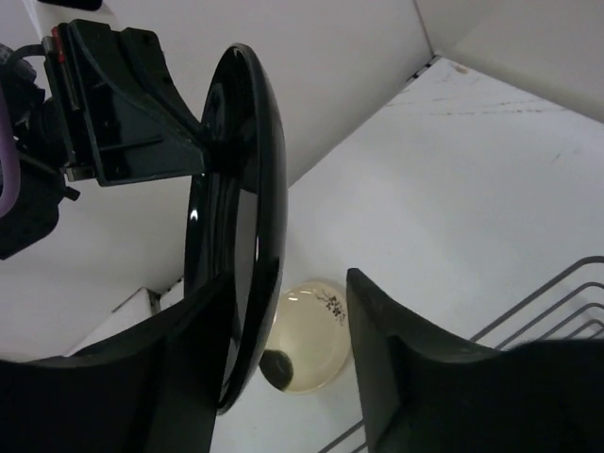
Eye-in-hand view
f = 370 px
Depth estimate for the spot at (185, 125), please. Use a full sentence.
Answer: From the lens, the spot at (185, 125) is about 21.9 cm away.
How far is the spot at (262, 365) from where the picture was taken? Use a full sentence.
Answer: From the lens, the spot at (262, 365) is about 51.2 cm away.
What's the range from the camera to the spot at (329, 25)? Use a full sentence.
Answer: The spot at (329, 25) sits 59.2 cm from the camera.
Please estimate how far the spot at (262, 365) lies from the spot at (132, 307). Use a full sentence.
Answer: The 3D distance between the spot at (262, 365) and the spot at (132, 307) comes to 38.2 cm.
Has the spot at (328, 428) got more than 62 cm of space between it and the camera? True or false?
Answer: false
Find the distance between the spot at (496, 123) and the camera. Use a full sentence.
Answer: In this image, the depth of the spot at (496, 123) is roughly 52.5 cm.
